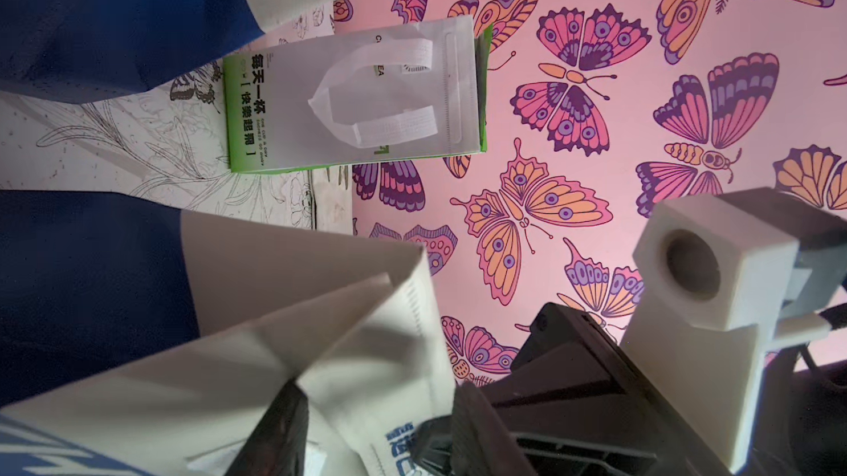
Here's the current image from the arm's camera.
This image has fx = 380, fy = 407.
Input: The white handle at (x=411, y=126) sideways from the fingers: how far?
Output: Looks like 1.0 in right.
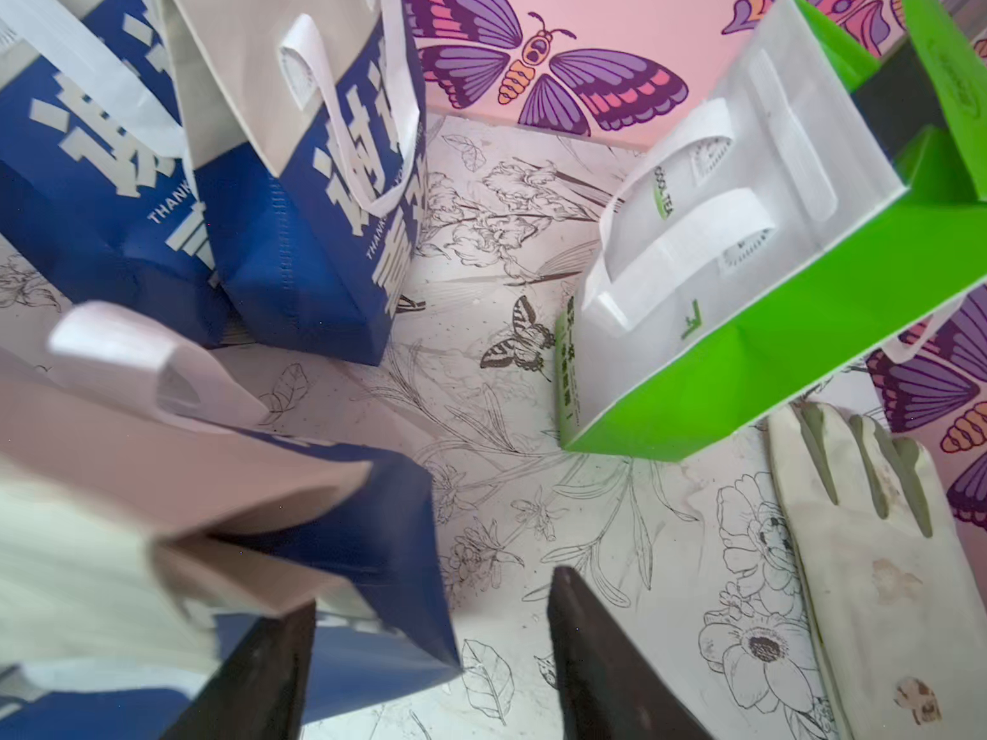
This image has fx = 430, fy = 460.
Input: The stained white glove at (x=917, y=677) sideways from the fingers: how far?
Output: Looks like 13.6 in right.
